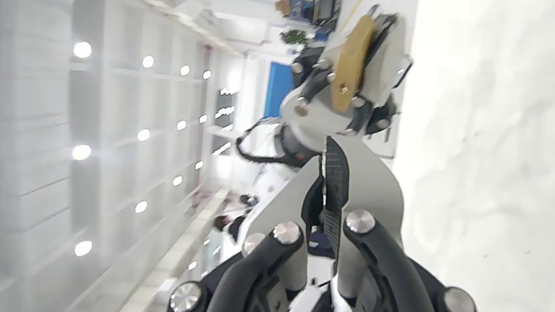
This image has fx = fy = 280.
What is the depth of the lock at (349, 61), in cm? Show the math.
Real span ≈ 1.6 cm
Edges: (337, 58), (365, 66)
Span in the image = √((365 − 337)² + (66 − 58)²) = 29 px
Depth = focal length × real span / span in the image = 280 × 1.6 / 29 = 15.4 cm
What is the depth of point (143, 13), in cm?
412.3
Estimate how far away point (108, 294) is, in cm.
399.2
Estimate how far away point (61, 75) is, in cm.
298.7
